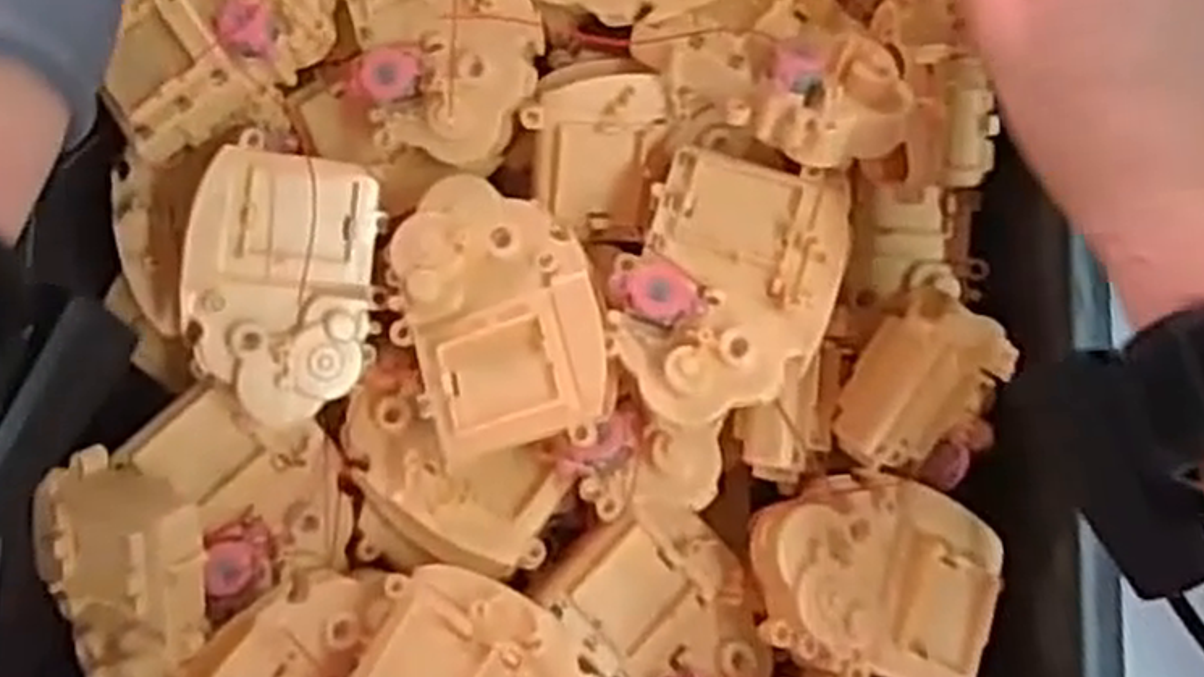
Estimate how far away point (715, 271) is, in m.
0.394
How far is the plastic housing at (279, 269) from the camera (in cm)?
42.9
